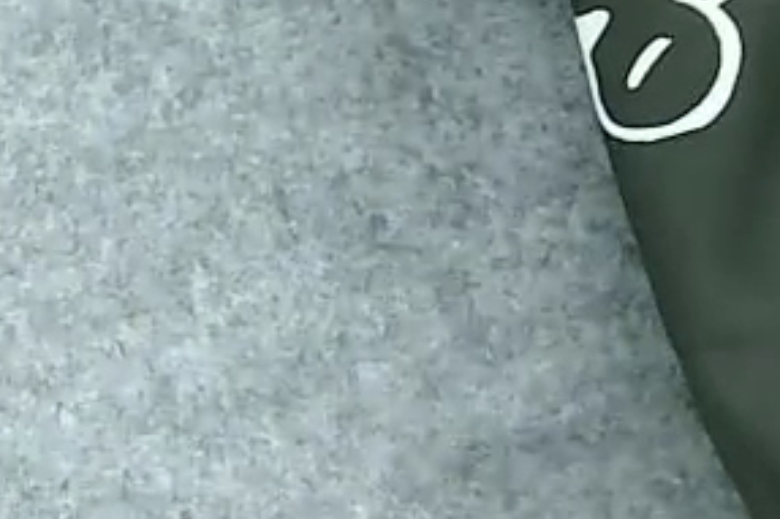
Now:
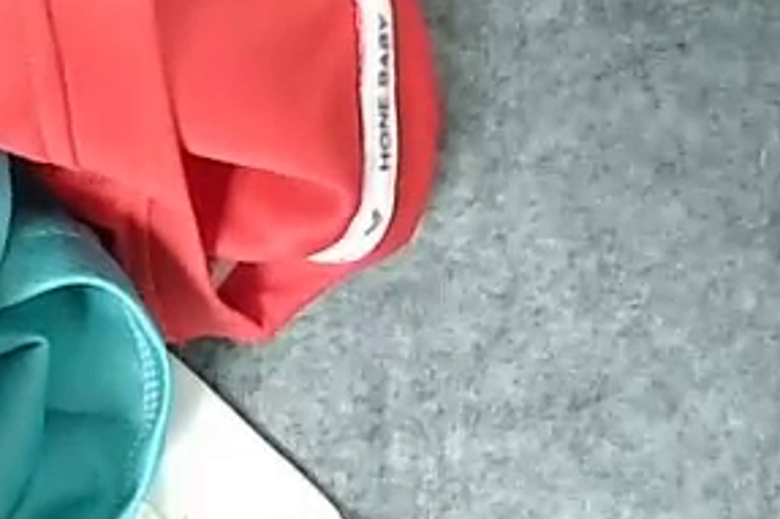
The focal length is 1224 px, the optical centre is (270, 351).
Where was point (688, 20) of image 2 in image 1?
[8, 245]
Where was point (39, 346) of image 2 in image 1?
out of view
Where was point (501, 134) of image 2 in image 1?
out of view
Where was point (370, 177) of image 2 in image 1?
out of view
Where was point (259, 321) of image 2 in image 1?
out of view
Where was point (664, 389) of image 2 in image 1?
out of view
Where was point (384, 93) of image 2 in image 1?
out of view
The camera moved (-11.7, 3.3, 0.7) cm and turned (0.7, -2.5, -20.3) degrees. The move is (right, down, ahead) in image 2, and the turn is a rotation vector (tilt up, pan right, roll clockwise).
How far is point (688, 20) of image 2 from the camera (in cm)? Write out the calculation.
Match in image 1: (8, 245)
Lens distortion: small
Corrected for the turn = (8, 245) rotated by (-0.7, 2.5, 20.3) degrees = (112, 186)
Disparity in x = 112 - 688 = -576 px
Pixels from centre = 112 - 270 = -158 px
Depth = (focal length · move right - pixels from centre · move ahead) / disparity = (1224 · (-11.7) - (-158) · 0.7) / (-576) = (-14320.8 - (-110.6)) / (-576) = -14210.2 / (-576) = 24.7 cm
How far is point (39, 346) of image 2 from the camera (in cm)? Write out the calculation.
Match in image 1: out of view, so can't triangulate
Depth by eye ≈ 21.8 cm
